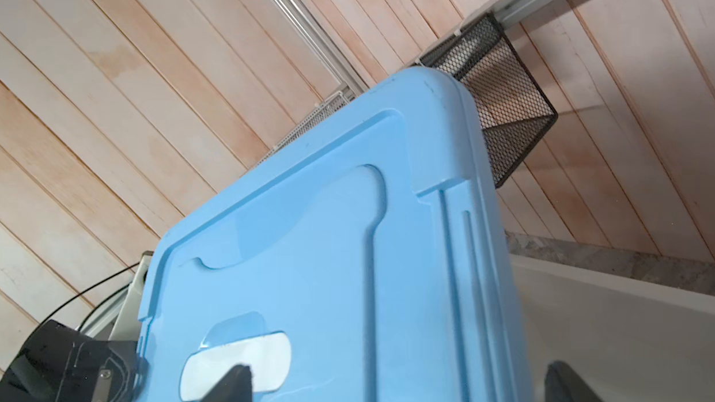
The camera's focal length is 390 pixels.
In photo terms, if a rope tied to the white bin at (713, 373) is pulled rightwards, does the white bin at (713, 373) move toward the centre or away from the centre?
away from the centre

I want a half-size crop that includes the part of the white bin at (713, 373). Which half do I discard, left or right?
left

